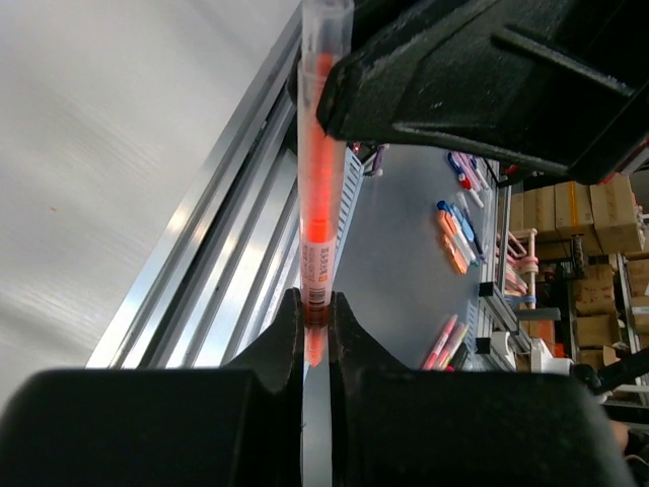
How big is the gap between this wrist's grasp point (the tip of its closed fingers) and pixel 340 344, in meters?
0.059

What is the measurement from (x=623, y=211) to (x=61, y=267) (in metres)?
3.967

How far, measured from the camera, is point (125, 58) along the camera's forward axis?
269mm

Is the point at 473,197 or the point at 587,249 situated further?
the point at 587,249

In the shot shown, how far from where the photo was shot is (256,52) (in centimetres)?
37.3

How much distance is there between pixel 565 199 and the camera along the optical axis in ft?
11.788

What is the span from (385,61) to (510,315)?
816 millimetres

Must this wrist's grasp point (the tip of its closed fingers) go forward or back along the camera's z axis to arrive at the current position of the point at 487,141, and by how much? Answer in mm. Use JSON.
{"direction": "back", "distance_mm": 53}

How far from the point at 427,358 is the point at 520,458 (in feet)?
1.747

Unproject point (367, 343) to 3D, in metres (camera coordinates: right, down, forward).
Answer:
(0.010, 0.022, 0.092)

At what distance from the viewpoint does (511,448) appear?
30 millimetres

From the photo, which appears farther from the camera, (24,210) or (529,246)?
(529,246)

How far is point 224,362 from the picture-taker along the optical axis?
0.956 ft

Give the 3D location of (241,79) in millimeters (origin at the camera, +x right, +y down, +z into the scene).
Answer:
(-76, -150, 353)

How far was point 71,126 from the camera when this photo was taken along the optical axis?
236 mm

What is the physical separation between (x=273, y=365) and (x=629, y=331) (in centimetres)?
416.0

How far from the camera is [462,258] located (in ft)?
2.168

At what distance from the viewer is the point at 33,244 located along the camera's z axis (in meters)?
0.212

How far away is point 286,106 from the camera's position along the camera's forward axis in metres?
0.394

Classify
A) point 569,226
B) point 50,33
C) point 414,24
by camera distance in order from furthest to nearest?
point 569,226
point 50,33
point 414,24

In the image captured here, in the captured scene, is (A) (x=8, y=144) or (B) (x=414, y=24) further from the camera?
(A) (x=8, y=144)

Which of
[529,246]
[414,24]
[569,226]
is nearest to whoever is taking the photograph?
[414,24]

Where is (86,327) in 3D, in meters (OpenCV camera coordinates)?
(-0.138, 0.046, 0.226)

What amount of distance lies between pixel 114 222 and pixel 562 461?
0.267m

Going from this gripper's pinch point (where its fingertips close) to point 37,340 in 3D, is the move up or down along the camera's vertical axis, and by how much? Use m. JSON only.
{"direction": "down", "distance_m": 0.030}

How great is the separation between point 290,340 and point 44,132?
0.722 feet

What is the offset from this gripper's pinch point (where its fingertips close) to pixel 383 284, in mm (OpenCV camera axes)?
(71, 25, 326)
